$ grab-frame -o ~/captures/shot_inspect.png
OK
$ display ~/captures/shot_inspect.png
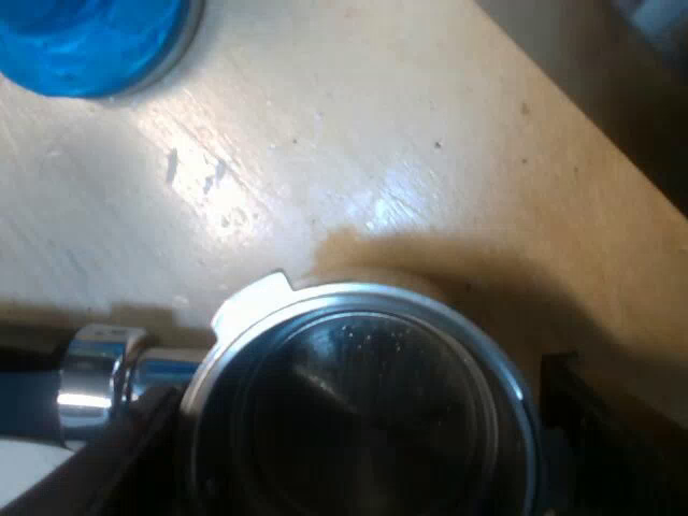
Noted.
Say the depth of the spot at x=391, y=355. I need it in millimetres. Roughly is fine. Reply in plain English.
Somewhere near 133 mm.
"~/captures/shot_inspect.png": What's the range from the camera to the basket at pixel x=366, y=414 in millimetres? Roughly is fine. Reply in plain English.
Approximately 137 mm.
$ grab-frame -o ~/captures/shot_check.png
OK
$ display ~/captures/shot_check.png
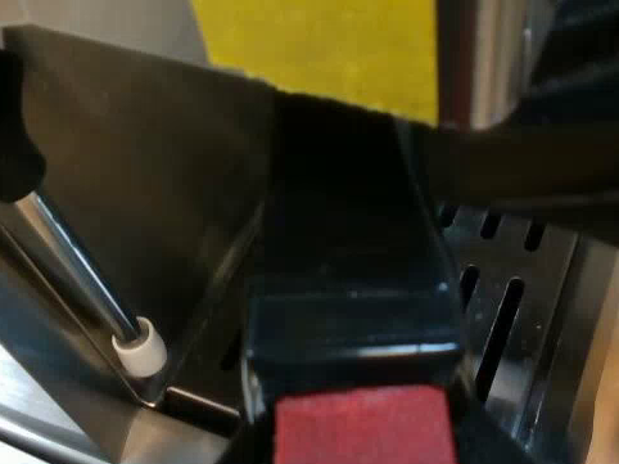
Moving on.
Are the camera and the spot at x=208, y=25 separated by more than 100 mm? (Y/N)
N.
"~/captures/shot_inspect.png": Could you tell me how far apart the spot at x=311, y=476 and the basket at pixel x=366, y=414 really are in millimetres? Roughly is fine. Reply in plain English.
Around 17 mm, point to point.
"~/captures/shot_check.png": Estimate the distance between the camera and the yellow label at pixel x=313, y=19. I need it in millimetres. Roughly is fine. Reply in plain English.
61 mm or so.
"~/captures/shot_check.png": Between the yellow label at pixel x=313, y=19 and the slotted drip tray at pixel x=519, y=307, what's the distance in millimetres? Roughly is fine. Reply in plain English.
approx 212 mm
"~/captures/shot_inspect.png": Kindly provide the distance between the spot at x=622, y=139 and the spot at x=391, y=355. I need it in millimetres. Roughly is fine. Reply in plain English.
~62 mm
